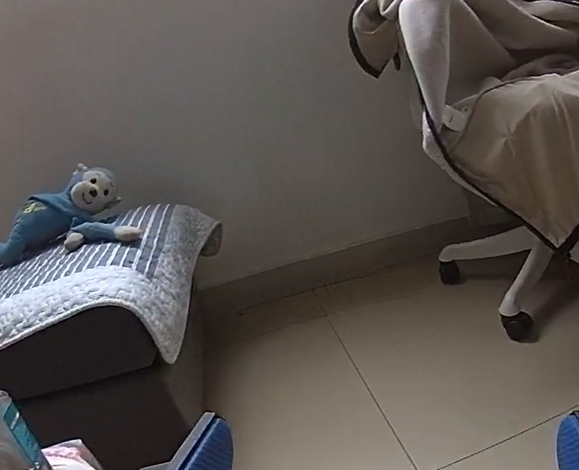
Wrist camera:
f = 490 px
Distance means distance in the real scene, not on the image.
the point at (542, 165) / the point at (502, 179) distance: 70 mm
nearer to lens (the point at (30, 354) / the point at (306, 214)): the point at (30, 354)
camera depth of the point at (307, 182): 1273 mm
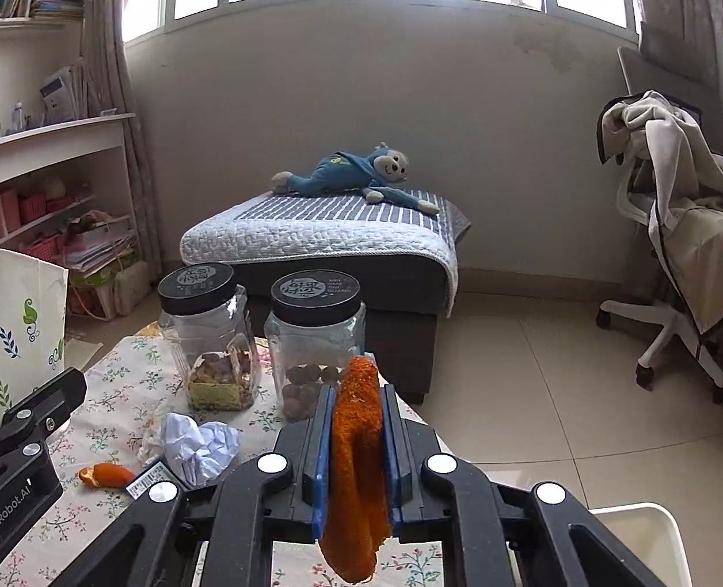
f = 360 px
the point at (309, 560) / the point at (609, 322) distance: 1200 mm
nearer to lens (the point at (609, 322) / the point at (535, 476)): the point at (535, 476)
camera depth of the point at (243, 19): 910 mm
